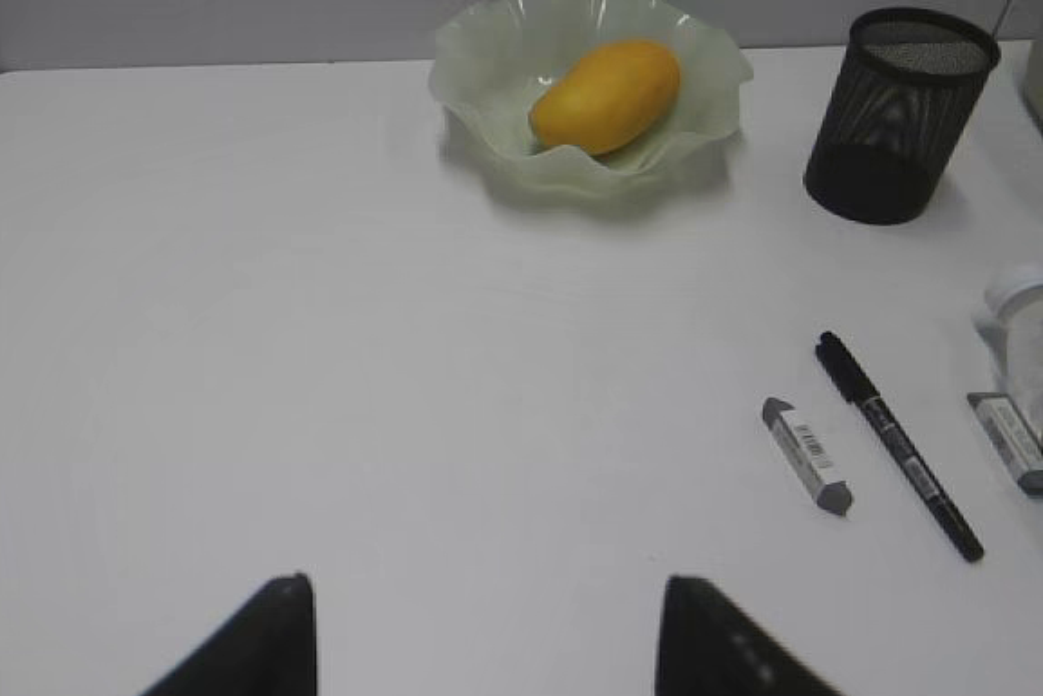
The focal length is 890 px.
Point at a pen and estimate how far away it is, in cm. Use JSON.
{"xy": [852, 380], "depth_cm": 46.1}
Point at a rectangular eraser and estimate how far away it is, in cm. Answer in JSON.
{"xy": [808, 456], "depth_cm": 41.9}
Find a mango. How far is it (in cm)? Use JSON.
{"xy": [622, 85], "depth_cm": 56.4}
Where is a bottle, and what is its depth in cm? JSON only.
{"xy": [1013, 333], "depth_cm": 45.8}
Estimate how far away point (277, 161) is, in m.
0.59
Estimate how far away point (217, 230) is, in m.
0.54
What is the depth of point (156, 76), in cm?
65.9
